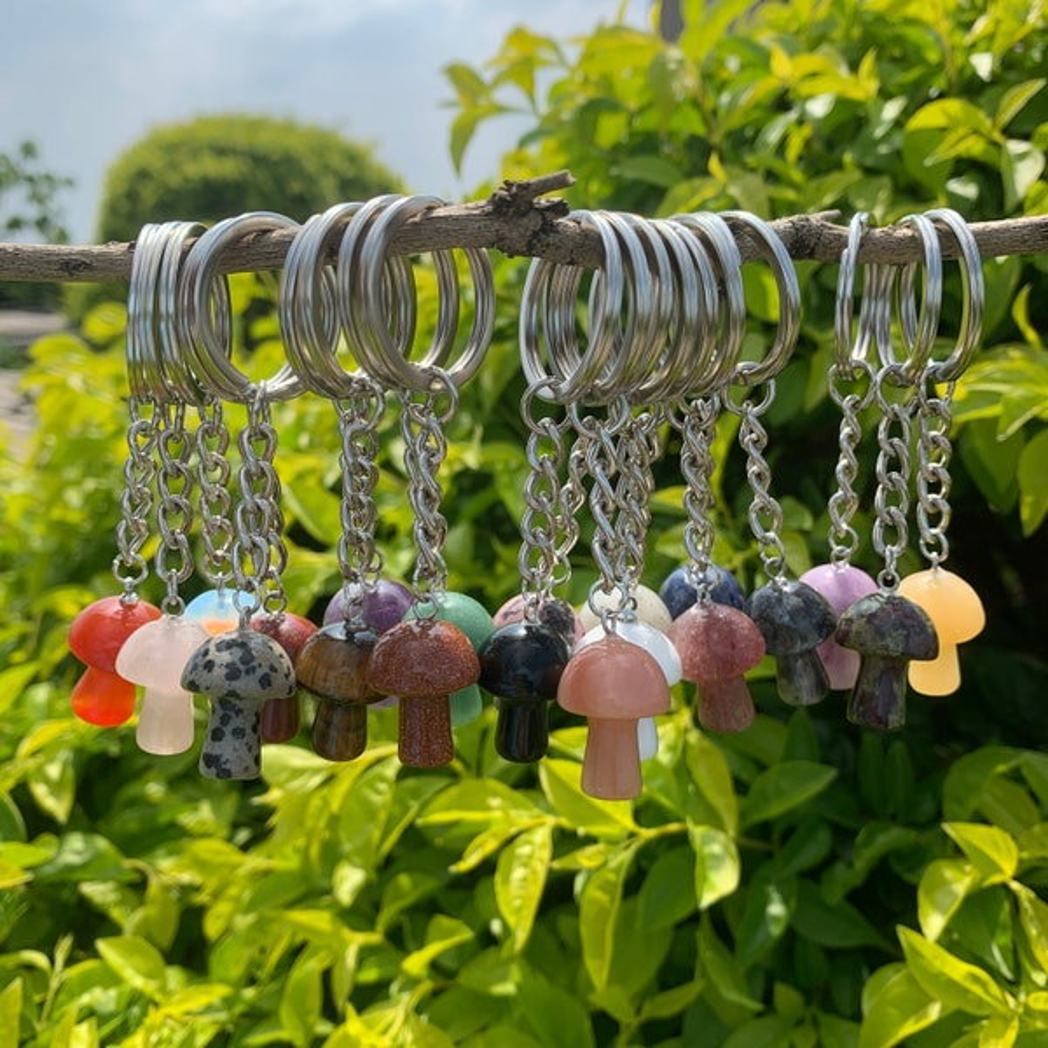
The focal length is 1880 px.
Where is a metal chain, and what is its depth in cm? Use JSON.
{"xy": [427, 486], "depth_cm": 27.2}
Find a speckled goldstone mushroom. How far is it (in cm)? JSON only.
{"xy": [423, 683], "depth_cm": 26.1}
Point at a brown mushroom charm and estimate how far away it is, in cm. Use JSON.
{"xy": [613, 711], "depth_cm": 25.9}
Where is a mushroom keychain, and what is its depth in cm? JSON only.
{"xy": [889, 610], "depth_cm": 27.8}
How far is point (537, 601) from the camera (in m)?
0.279
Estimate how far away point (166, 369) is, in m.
0.275
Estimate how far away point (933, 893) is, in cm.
33.9
